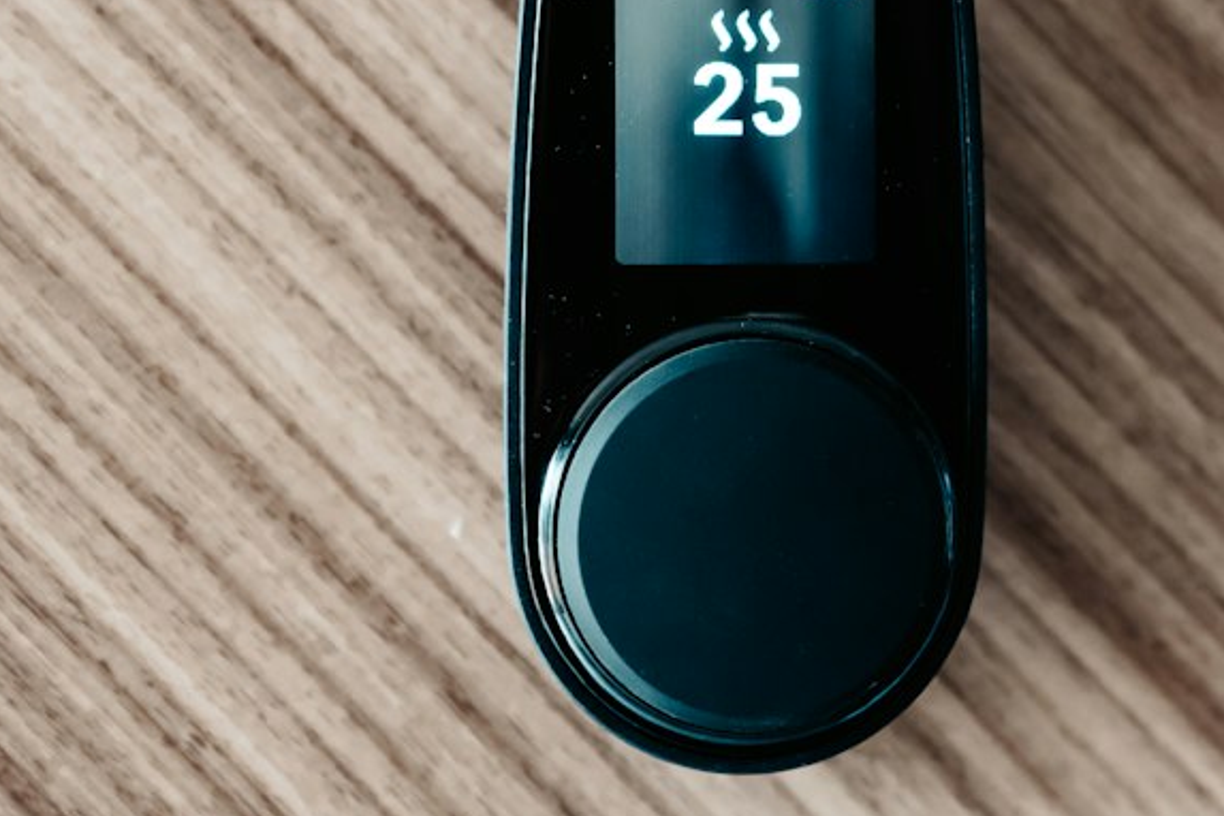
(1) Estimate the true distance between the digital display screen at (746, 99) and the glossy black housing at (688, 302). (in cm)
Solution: About 1.7 cm.
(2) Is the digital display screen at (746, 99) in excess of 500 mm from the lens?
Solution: No.
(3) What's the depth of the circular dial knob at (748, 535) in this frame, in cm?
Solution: About 21.3 cm.
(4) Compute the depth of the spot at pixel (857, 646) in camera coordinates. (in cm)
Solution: About 21.3 cm.
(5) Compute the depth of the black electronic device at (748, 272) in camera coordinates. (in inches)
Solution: About 8.4 in.
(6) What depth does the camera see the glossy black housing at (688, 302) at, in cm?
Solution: About 21.4 cm.
